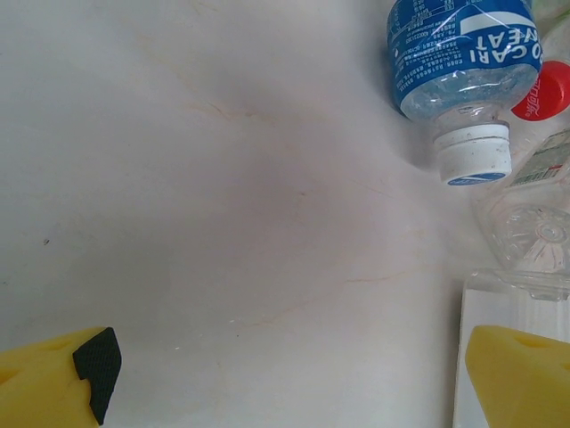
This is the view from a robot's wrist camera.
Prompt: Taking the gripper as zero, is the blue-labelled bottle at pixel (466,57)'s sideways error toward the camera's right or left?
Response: right

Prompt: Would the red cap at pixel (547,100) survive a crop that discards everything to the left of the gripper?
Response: yes

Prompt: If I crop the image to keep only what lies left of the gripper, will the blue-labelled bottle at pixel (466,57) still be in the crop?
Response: no

